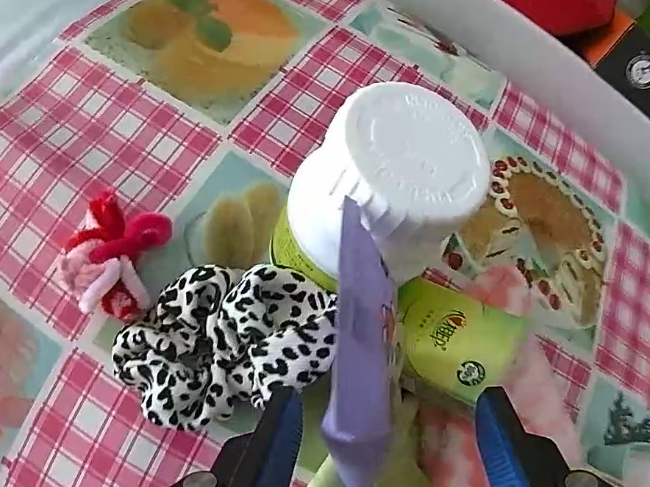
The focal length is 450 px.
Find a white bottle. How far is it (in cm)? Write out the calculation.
Pixel: (401, 150)
Opposite edges: (315, 149), (445, 239)
Size in the image = sqrt((445 - 315)^2 + (239 - 149)^2) = 158 px
Actual size ≈ 4.5 cm
Distance from the camera = focal length * actual size / size in the image = 450 * 4.5 / 158 = 12.8 cm
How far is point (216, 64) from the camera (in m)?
0.223
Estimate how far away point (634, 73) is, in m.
0.308
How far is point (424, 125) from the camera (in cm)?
12.8
